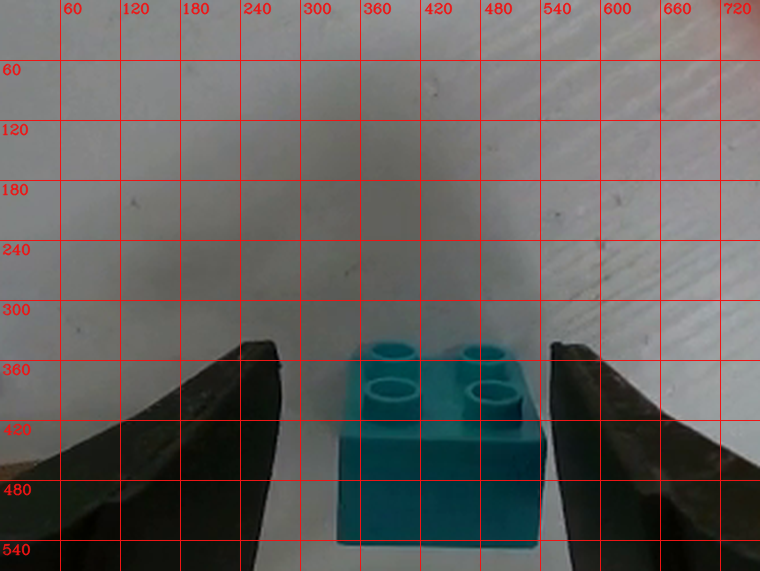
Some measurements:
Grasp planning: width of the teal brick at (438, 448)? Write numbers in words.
Three centimetres
